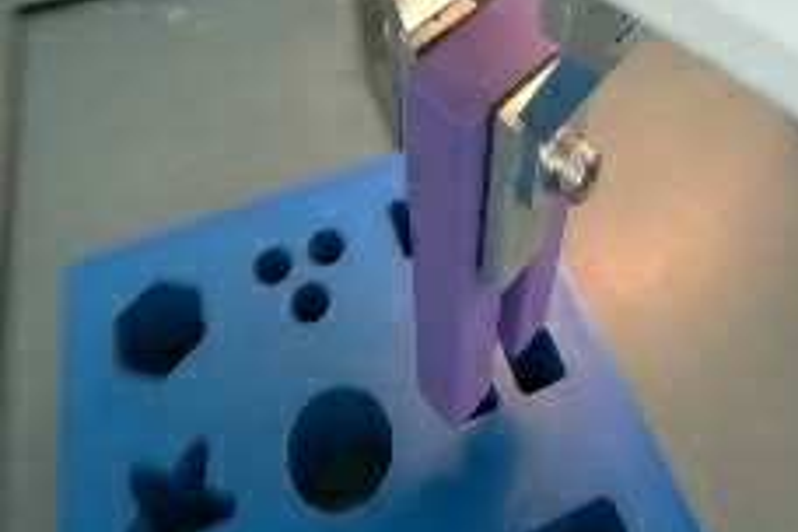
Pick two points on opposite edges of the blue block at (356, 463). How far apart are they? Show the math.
True size ≈ 24.1 cm
Endpoints: (64, 463), (666, 463)
Apparent size = 666 - 64 = 602 px
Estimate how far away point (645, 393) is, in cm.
29.3
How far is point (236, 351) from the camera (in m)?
0.241
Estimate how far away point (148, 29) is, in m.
0.433
